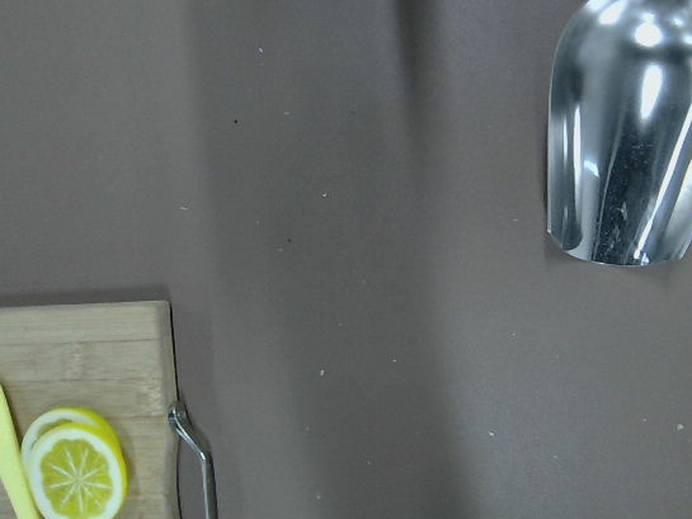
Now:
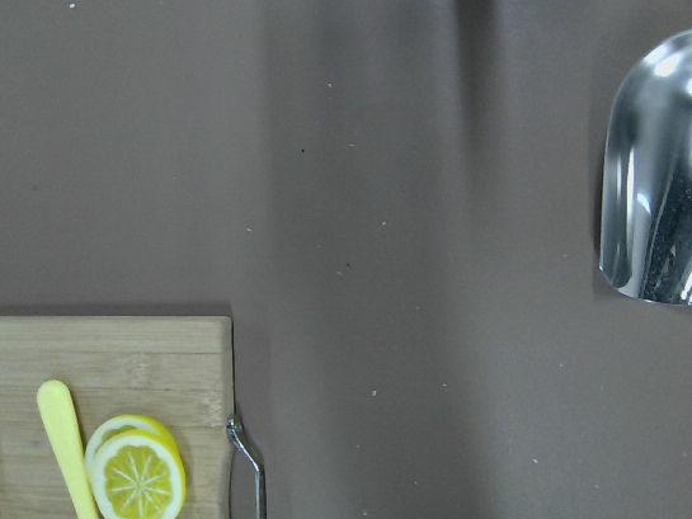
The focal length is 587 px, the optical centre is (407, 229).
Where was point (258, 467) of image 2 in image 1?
[204, 455]
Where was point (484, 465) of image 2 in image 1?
[440, 441]
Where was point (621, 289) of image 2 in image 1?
[572, 252]
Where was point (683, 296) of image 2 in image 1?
[636, 256]
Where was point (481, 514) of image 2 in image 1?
[439, 491]
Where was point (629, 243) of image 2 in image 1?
[578, 204]
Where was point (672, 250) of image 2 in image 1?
[622, 209]
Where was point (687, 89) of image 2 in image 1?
[634, 37]
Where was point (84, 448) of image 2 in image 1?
[20, 444]
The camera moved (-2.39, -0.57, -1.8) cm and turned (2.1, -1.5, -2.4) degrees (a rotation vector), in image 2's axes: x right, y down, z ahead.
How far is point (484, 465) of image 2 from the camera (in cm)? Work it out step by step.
In image 1: (440, 441)
Lens distortion: small
With the camera's turn undone = (440, 441) rotated by (-2.1, 1.5, 2.4) degrees = (447, 468)
Disparity in x = 447 − 484 = -37 px
Pixels from centre = 447 − 407 = 40 px
Depth = (focal length × move right − pixels from centre × move ahead) / disparity = (587 × (-2.39) − 40 × (-1.8)) / (-37) = (-1402.93 − (-72)) / (-37) = -1330.93 / (-37) = 36.0 cm
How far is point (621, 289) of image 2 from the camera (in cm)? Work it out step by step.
In image 1: (572, 252)
Lens distortion: small
With the camera's turn undone = (572, 252) rotated by (-2.1, 1.5, 2.4) degrees = (588, 281)
Disparity in x = 588 − 621 = -33 px
Pixels from centre = 588 − 407 = 181 px
Depth = (focal length × move right − pixels from centre × move ahead) / disparity = (587 × (-2.39) − 181 × (-1.8)) / (-33) = (-1402.93 − (-325.8)) / (-33) = -1077.13 / (-33) = 32.6 cm
